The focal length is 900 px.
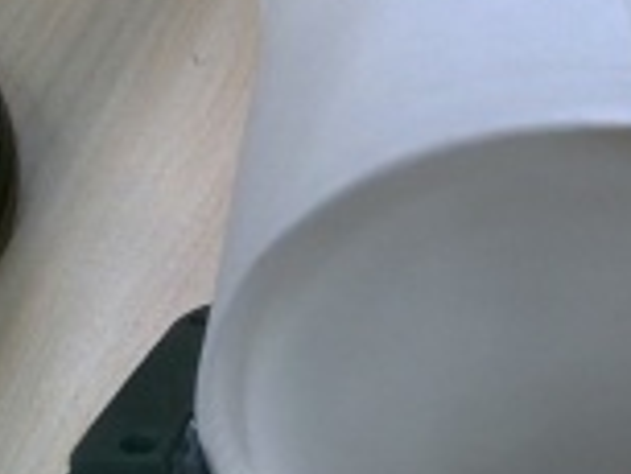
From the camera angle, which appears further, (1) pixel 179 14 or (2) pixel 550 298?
(1) pixel 179 14

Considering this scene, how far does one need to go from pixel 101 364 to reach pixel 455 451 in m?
0.132

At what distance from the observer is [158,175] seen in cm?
21.2

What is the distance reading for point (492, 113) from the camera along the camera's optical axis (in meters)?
0.060

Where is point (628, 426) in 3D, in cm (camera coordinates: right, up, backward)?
(2.6, -1.6, -7.1)

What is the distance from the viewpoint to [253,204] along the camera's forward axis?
0.071 meters

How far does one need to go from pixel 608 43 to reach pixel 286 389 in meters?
0.036

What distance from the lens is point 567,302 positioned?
0.219ft

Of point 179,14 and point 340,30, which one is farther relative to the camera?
point 179,14

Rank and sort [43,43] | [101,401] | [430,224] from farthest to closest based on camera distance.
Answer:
1. [43,43]
2. [101,401]
3. [430,224]

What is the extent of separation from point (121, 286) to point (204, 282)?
0.69 inches

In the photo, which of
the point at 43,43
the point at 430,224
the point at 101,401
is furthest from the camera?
the point at 43,43

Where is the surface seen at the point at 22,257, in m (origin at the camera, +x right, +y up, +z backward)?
(-0.062, -0.005, -0.202)

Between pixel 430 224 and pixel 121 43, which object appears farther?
pixel 121 43

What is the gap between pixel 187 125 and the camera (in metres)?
0.218

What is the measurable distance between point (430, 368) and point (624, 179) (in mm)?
21

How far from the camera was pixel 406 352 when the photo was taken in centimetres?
7.0

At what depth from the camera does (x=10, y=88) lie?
0.220 meters

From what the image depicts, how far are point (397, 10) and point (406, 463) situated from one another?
0.038 m

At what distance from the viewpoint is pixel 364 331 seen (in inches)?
2.72

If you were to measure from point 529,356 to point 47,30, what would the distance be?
7.33 inches

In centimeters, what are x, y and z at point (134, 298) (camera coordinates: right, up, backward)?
(-3.8, -1.4, -19.9)

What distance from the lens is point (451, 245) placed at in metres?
0.065
